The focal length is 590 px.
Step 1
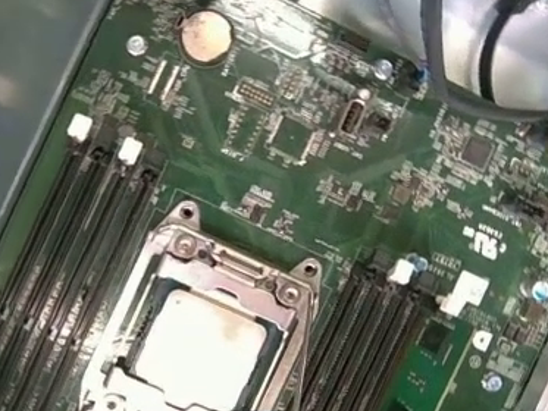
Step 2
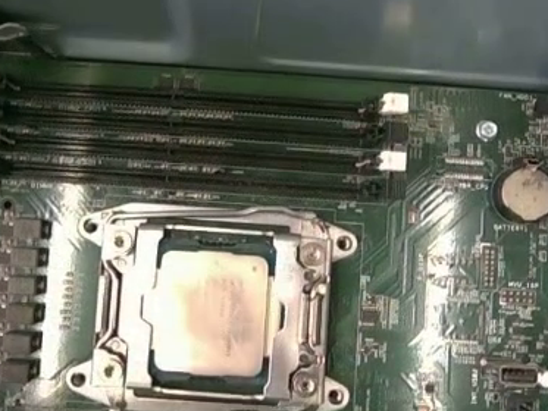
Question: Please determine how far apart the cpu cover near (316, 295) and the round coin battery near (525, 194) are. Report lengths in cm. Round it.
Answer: Roughly 9 cm.

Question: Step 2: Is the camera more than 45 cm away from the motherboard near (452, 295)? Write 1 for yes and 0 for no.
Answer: 0

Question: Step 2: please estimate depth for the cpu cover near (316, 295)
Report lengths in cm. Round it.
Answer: Roughly 21 cm.

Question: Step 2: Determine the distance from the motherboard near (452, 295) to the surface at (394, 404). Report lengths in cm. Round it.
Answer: Roughly 5 cm.

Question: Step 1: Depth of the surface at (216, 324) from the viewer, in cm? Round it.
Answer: Roughly 23 cm.

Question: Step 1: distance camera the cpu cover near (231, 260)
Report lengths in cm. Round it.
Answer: Roughly 23 cm.

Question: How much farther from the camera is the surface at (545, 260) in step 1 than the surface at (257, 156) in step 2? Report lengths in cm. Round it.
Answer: 4 cm.

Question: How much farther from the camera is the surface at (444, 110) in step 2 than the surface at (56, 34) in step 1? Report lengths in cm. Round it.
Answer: 4 cm.

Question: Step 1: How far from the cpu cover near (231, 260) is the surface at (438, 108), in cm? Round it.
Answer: Roughly 11 cm.

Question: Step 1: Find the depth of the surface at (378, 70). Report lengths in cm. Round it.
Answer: Roughly 24 cm.

